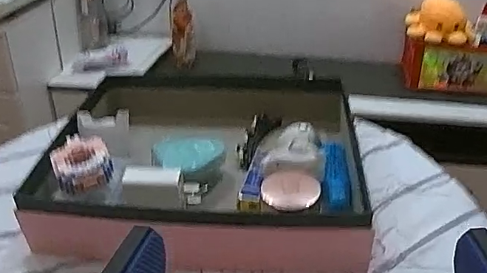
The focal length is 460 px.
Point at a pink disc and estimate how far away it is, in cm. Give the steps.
Position in the image: (288, 189)
Opposite edges: (261, 191), (321, 191)
Apparent span = 321 - 261 = 60 px
Actual span: about 4.5 cm
Depth = focal length * actual span / apparent span = 460 * 4.5 / 60 = 34.5 cm
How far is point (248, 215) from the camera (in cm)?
30.9
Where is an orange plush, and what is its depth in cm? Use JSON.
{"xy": [440, 18], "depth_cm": 127.2}
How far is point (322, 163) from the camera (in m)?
0.393
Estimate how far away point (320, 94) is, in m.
0.517
